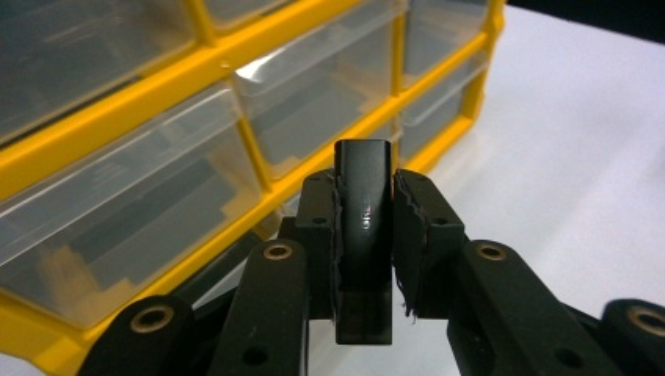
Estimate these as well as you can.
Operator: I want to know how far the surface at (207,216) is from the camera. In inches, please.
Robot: 7.3 inches
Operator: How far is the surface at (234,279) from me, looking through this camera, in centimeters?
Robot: 21.4 centimeters
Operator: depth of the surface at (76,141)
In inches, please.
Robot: 4.6 inches
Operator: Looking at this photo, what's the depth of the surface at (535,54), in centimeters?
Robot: 47.2 centimeters
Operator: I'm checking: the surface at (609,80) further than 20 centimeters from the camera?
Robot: Yes
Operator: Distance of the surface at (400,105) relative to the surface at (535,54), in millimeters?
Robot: 338 millimeters
